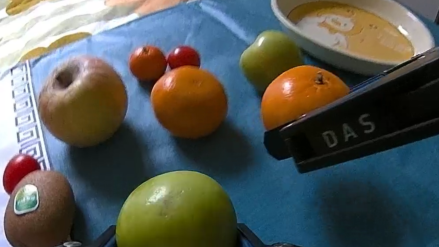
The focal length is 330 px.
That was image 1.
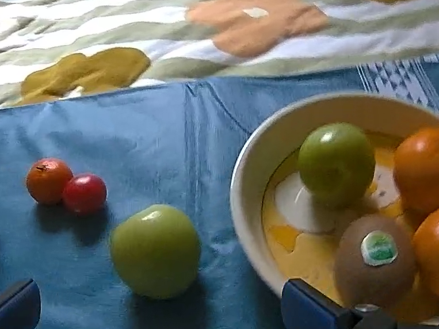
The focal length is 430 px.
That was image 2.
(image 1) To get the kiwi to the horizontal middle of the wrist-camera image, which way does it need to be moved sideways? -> right
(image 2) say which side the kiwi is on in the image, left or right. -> right
